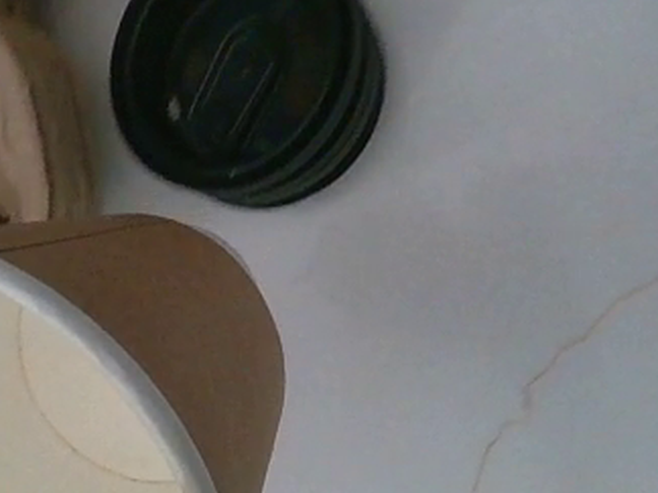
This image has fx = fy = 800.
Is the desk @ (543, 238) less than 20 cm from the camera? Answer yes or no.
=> no
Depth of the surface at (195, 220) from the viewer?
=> 32.7 cm from the camera.
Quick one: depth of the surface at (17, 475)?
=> I'd say 15.2 cm.
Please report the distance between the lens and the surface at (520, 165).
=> Its depth is about 30.1 cm.
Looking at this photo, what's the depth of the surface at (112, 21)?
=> Looks like 32.9 cm.
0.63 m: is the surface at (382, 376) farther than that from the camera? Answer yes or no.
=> no
